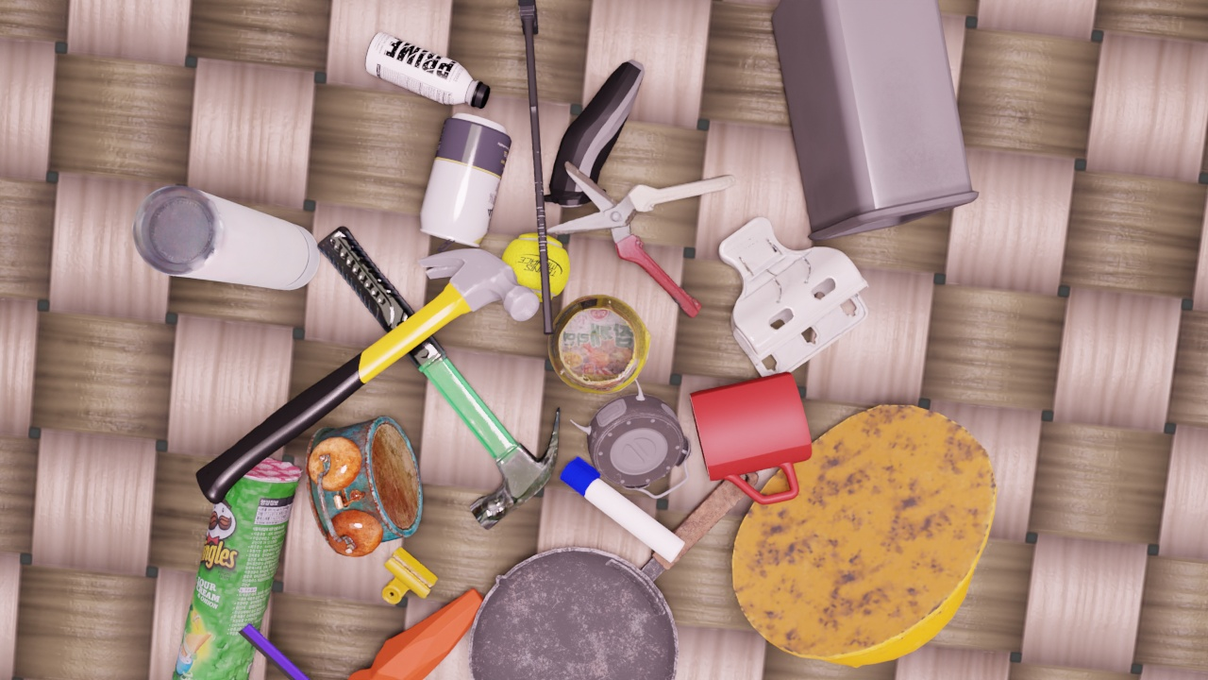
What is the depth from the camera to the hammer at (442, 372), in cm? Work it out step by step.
Edges: (341, 227), (506, 516)
Actual size across the line of sight ≈ 32.3 cm
Apparent size = √((506 − 341)² + (516 − 227)²) = 333 px
Focal length ≈ 870 px
Depth = focal length × actual size / apparent size = 870 × 32.3 / 333 = 84.4 cm
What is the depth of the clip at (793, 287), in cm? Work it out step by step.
Edges: (742, 226), (825, 348)
Actual size across the line of sight ≈ 14.0 cm
Apparent size = √((825 − 742)² + (348 − 226)²) = 148 px
Depth = focal length × actual size / apparent size = 870 × 14.0 / 148 = 82.3 cm
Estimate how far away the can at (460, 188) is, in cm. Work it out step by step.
Edges: (481, 117), (448, 240)
Actual size across the line of sight ≈ 12.0 cm
Apparent size = √((481 − 448)² + (240 − 117)²) = 127 px
Depth = focal length × actual size / apparent size = 870 × 12.0 / 127 = 82.2 cm
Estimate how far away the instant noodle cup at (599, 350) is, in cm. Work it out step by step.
Edges: (548, 344), (649, 344)
Actual size across the line of sight ≈ 9.4 cm
Apparent size = 649 − 548 = 101 px
Depth = focal length × actual size / apparent size = 870 × 9.4 / 101 = 81.0 cm
